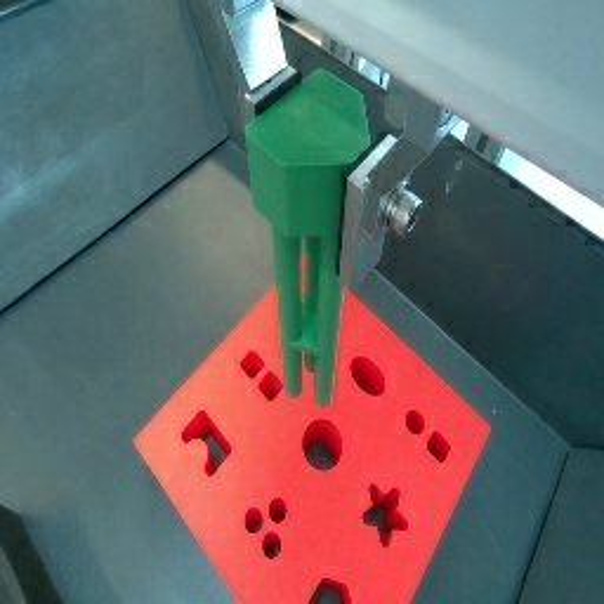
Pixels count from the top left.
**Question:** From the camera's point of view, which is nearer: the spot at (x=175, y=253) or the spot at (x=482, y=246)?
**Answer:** the spot at (x=482, y=246)

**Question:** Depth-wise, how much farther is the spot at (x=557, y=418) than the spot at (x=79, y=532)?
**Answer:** 52 millimeters

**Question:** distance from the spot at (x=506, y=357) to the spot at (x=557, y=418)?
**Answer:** 69 millimeters

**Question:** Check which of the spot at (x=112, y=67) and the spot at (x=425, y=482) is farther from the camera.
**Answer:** the spot at (x=112, y=67)

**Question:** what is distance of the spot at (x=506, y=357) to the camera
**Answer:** 390 millimeters

